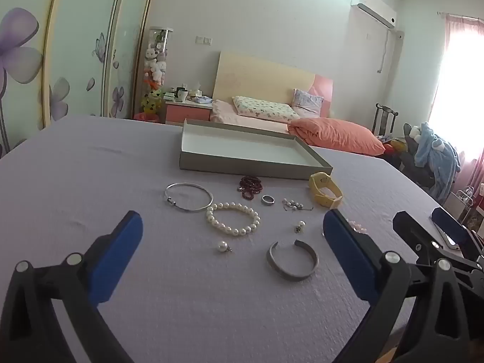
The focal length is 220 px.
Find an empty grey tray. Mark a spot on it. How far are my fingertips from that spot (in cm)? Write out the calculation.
Where the fingertips would meet: pixel (233, 209), depth ≈ 13.1 cm
Empty grey tray: pixel (235, 166), depth ≈ 40.3 cm
Forward = object depth - fingertip depth = 40.3 - 13.1 = 27.2 cm
Right of the fingertips ≈ 0.3 cm
Down from the fingertips ≈ -0.9 cm
Straight-line distance = √(forward² + right² + down²) = √(27.2² + 0.3² + (-0.9)²) = 27.2 cm
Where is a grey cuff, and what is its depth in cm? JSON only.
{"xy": [293, 261], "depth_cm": 23.8}
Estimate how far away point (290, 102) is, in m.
2.54
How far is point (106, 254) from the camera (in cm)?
6.8
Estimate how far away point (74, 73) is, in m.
0.90
